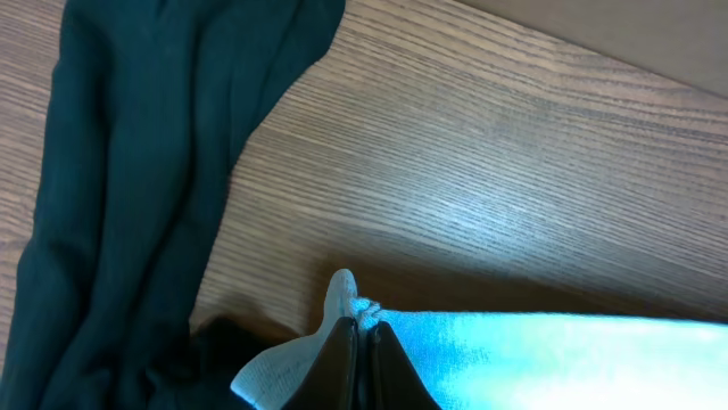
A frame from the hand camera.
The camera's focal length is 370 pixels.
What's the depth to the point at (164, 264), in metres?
approximately 0.216 metres

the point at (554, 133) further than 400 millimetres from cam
nope

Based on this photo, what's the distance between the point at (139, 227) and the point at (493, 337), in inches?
approximately 8.0 inches

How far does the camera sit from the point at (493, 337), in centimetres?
approximately 19.6 centimetres

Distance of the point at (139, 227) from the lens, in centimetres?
approximately 20.6 centimetres

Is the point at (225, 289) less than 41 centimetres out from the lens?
yep

